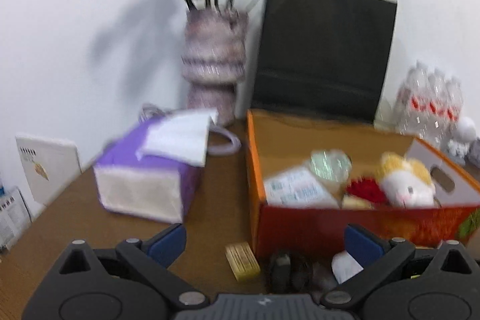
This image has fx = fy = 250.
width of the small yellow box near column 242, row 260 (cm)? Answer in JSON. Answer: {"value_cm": 2.4}
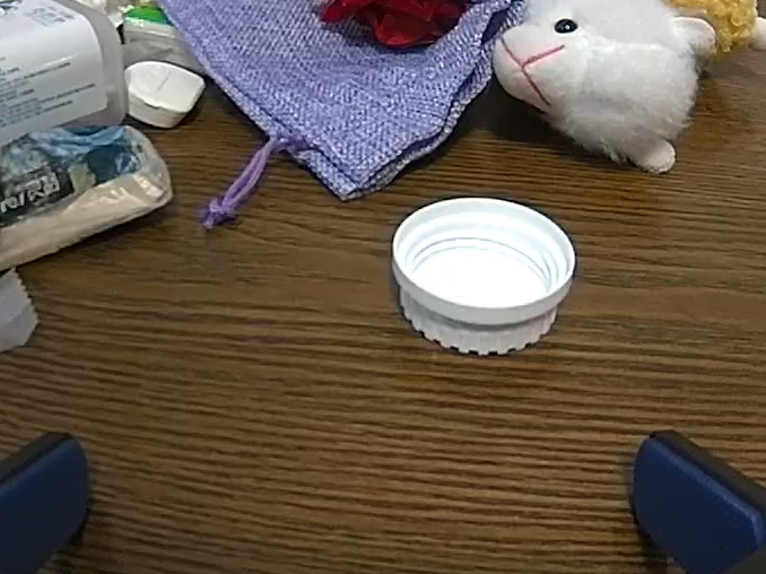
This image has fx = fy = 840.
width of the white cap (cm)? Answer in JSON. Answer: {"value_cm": 4.2}
